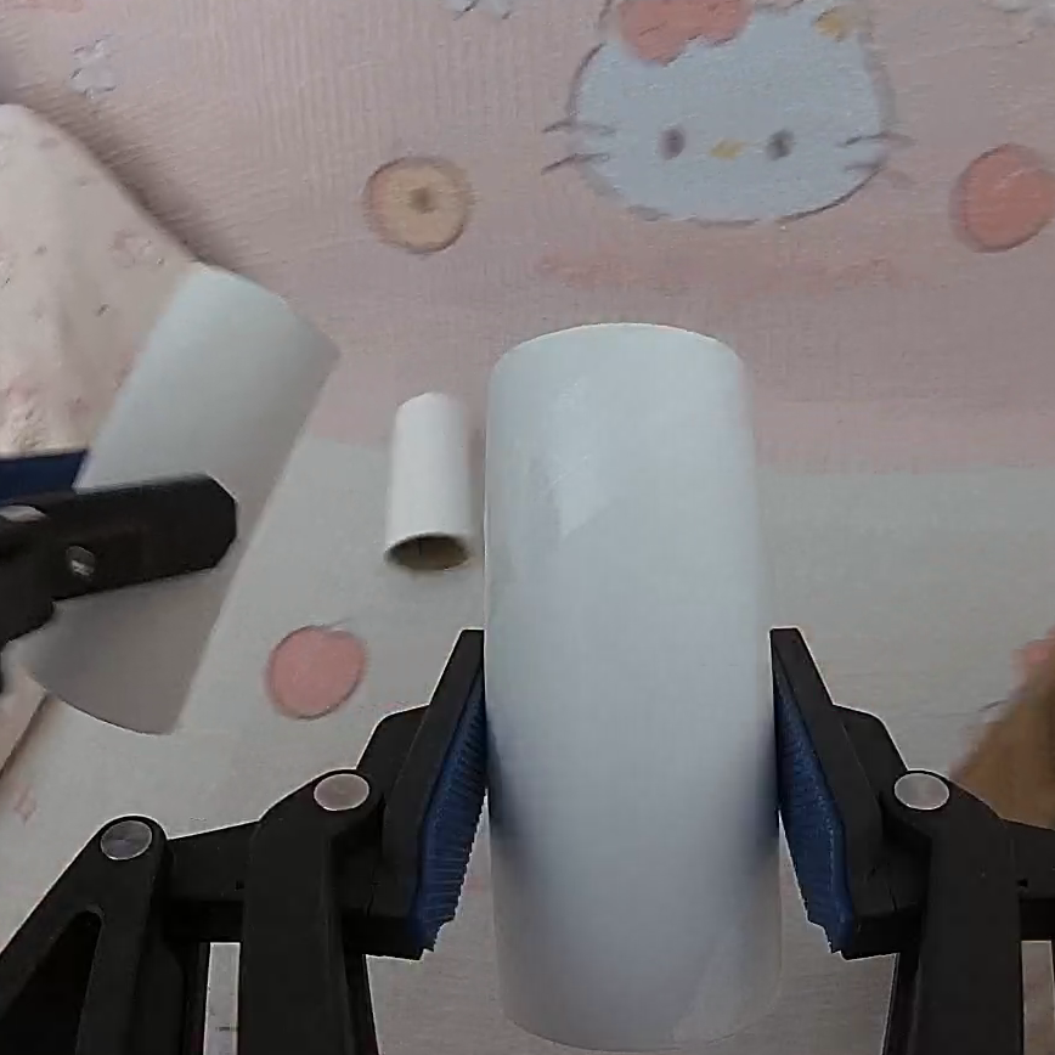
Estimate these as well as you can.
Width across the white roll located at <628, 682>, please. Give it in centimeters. It measures about 3.5 cm.
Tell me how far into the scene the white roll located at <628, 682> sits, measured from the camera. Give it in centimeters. Around 8.1 cm.
